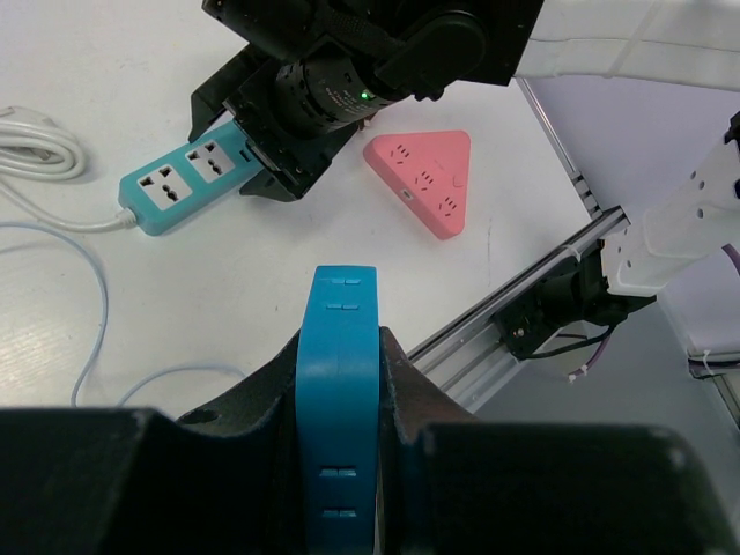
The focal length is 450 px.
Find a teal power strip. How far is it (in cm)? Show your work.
Location: (174, 187)
Edge pixels: (172, 152), (203, 207)
Apparent span = sqrt((203 - 172)**2 + (207 - 152)**2) = 63 px
Real span ~ 5.5 cm
Distance from the camera = focal length * real span / apparent span = 450 * 5.5 / 63 = 39.3 cm
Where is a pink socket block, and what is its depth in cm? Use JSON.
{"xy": [424, 167], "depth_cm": 53.6}
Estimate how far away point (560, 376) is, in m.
0.606
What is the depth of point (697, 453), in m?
0.712
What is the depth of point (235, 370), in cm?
41.1
